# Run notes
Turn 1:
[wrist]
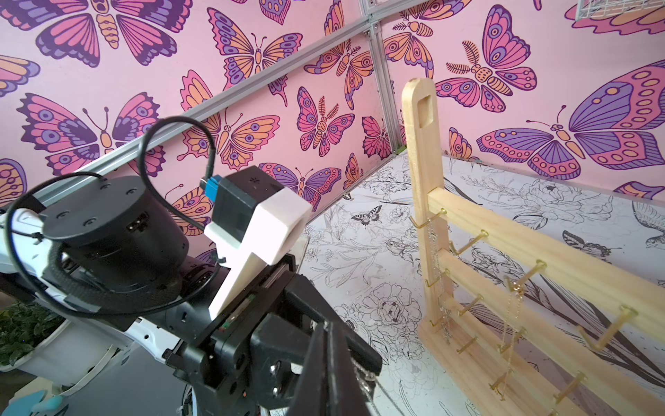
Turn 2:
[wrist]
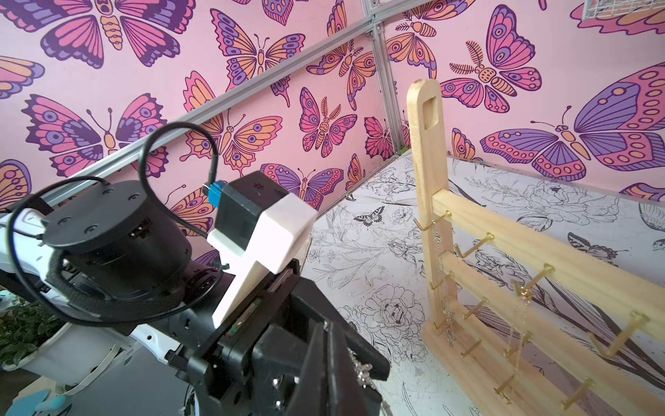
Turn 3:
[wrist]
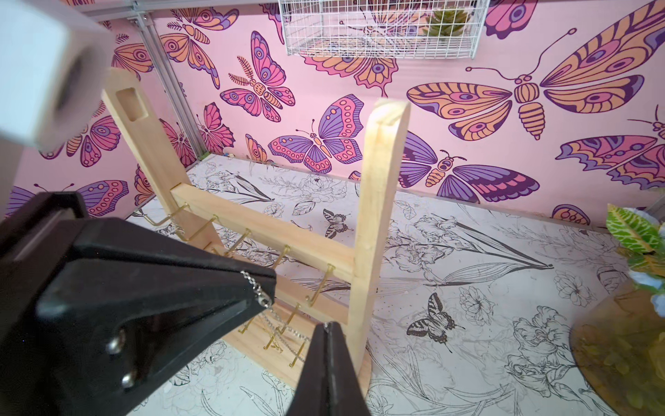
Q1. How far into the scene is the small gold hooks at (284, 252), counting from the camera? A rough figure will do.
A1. 19 cm

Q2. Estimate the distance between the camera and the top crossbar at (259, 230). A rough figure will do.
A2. 20 cm

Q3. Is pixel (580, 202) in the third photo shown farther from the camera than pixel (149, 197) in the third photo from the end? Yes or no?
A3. yes

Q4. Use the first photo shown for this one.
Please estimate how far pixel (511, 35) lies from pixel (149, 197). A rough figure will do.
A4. 66 cm

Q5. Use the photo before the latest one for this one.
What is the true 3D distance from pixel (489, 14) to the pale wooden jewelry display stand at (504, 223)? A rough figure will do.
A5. 52 cm

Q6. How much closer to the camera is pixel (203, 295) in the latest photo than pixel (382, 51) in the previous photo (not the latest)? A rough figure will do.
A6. 63 cm

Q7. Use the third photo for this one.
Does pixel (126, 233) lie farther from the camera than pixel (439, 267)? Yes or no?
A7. no

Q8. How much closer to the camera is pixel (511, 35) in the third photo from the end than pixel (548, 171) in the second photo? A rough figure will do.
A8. 7 cm

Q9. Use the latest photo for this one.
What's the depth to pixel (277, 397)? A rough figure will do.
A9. 33 cm

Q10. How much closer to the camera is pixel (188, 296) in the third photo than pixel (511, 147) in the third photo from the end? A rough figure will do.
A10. 49 cm

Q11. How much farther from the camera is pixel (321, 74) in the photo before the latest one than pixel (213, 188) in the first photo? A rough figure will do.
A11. 53 cm

